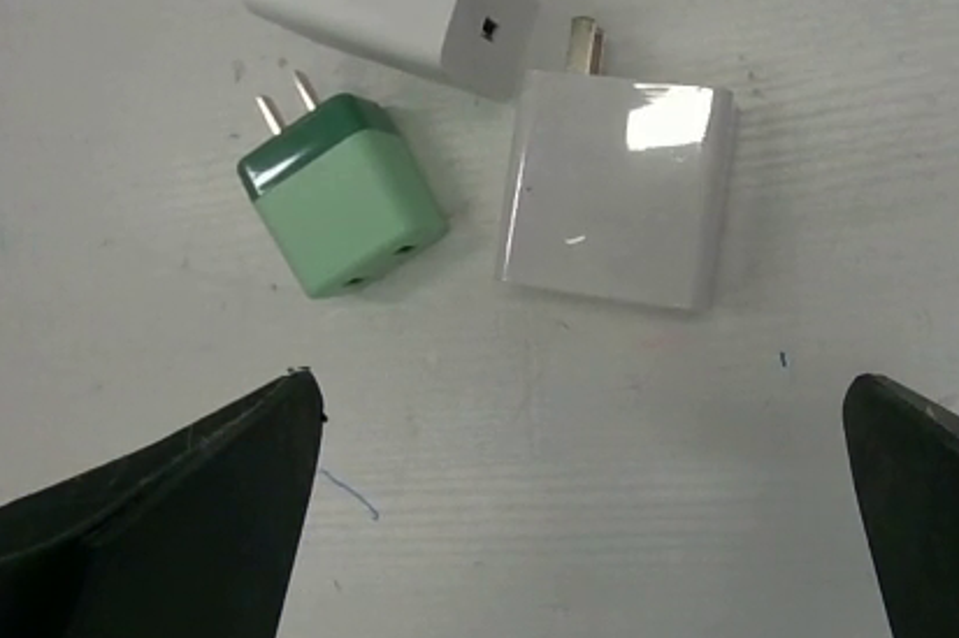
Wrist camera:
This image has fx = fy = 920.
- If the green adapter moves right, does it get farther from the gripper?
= no
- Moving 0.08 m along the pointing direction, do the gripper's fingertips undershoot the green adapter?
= yes
